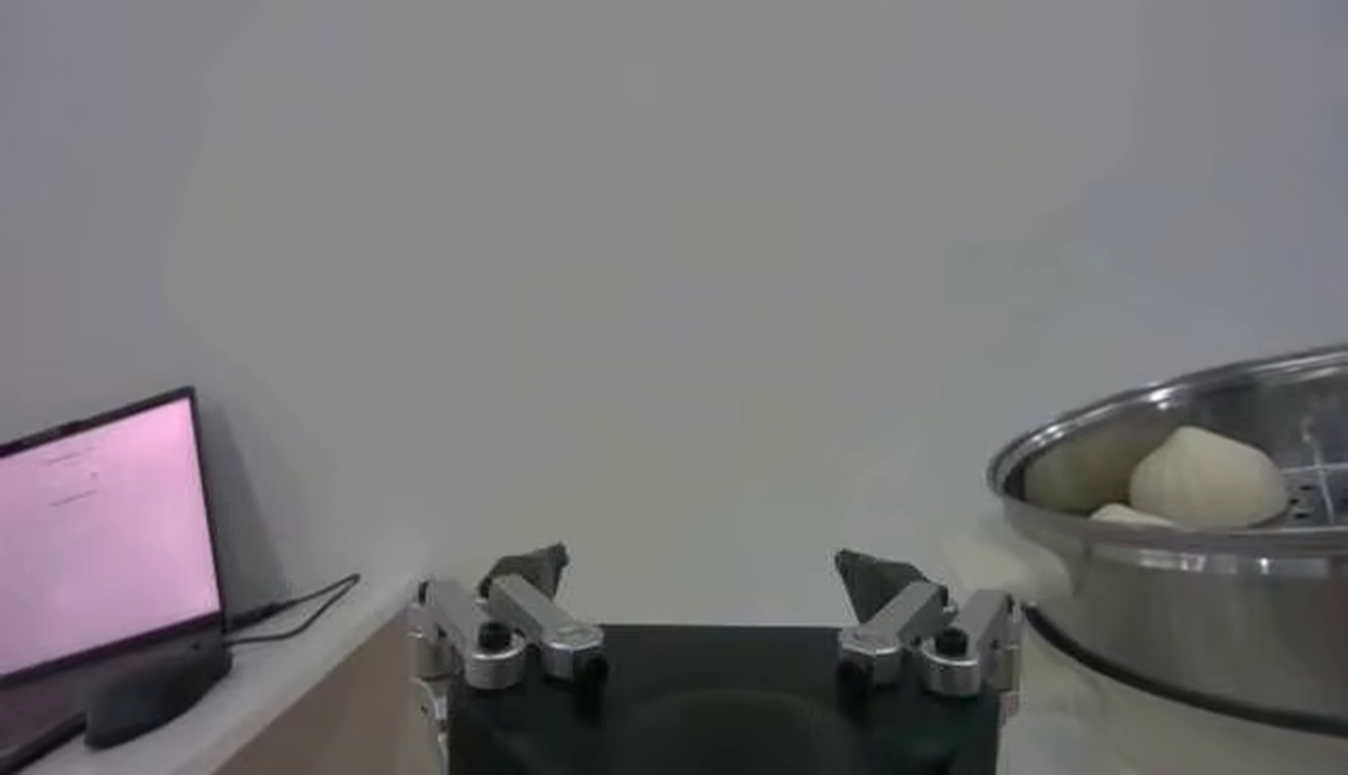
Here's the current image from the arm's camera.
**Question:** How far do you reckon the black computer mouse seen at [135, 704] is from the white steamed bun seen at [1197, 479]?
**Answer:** That's roughly 0.69 m.

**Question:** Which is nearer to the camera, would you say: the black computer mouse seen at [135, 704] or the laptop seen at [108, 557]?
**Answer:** The black computer mouse is nearer.

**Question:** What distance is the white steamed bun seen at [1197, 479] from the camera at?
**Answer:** Looks like 0.41 m.

